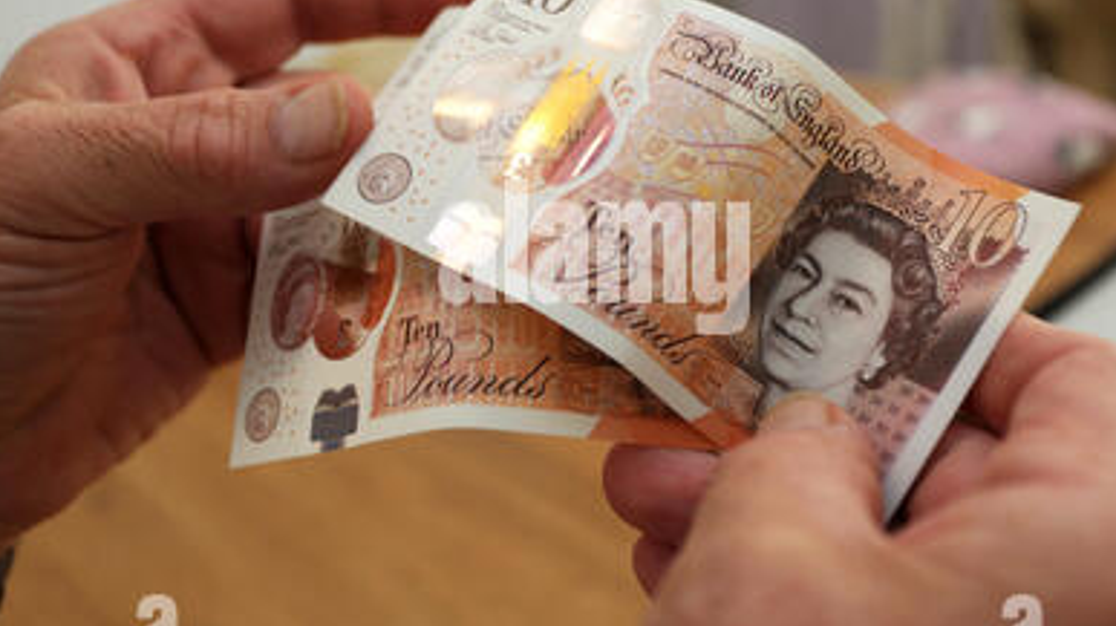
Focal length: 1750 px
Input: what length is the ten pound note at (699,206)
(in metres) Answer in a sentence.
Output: That's around 0.123 m.
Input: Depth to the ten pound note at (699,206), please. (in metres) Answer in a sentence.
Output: It's roughly 0.329 m from the lens.
